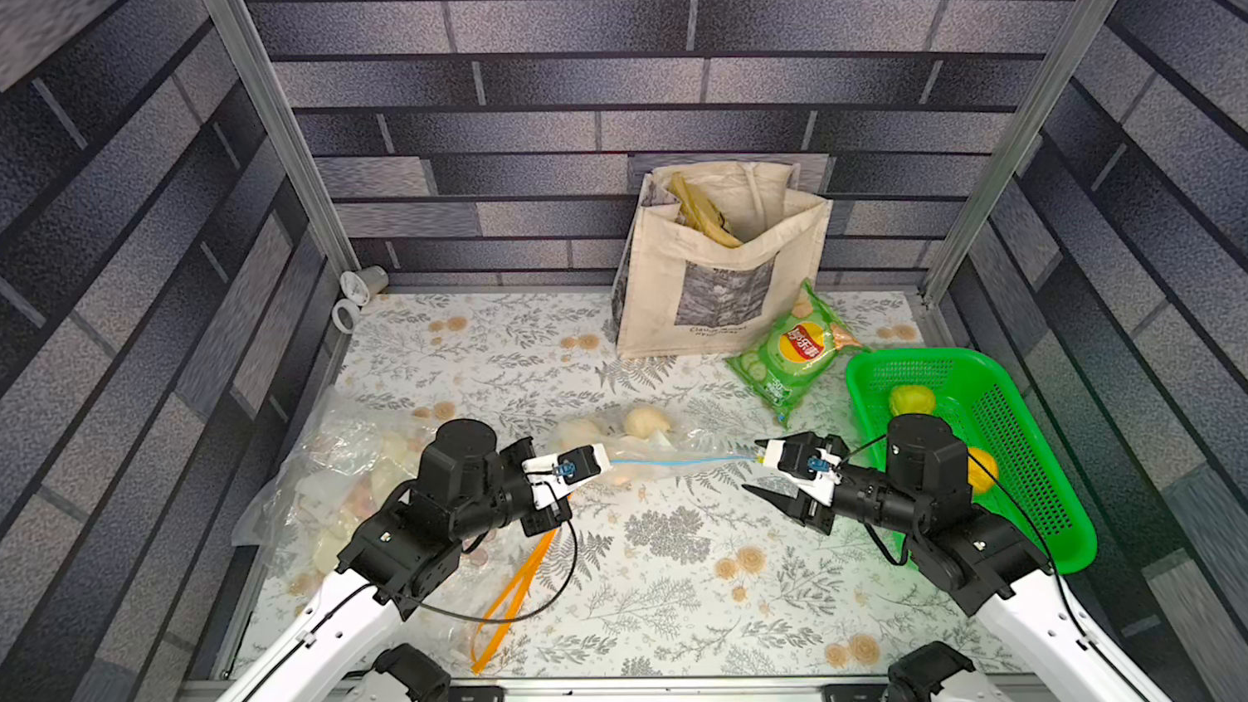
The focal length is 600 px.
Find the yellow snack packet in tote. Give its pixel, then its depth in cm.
(698, 209), 96.9 cm
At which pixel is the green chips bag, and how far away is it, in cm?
(779, 368), 101.4 cm
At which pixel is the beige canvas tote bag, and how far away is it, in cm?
(708, 258), 91.1 cm
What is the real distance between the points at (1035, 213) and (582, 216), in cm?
76.1
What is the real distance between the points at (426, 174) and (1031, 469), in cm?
109.0
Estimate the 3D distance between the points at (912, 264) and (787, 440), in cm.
73.2
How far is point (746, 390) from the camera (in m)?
1.080
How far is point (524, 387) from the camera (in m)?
1.083
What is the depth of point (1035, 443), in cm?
91.3
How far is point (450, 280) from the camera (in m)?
1.266
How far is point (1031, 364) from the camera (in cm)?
98.3
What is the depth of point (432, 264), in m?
1.228
